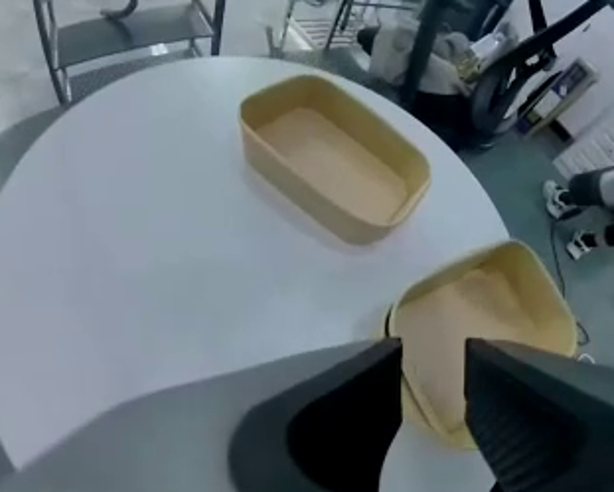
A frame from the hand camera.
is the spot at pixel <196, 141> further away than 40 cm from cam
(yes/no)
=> No.
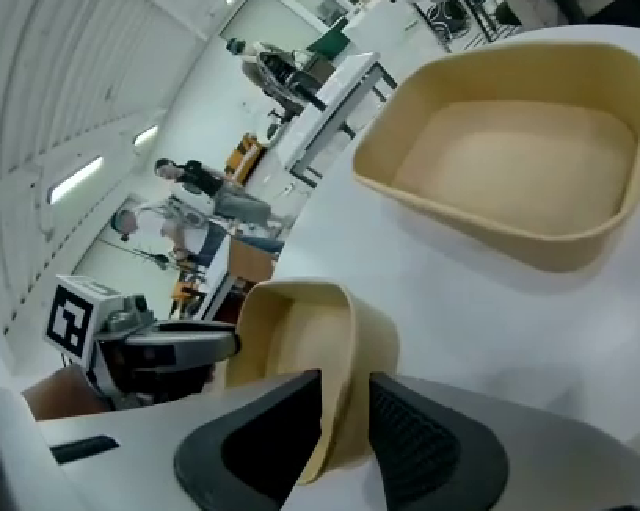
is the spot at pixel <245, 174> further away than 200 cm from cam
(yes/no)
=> Yes.
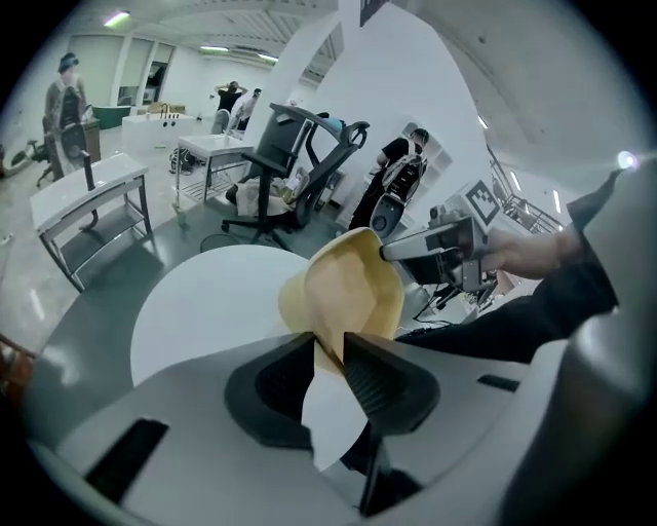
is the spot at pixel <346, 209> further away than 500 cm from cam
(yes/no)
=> No.
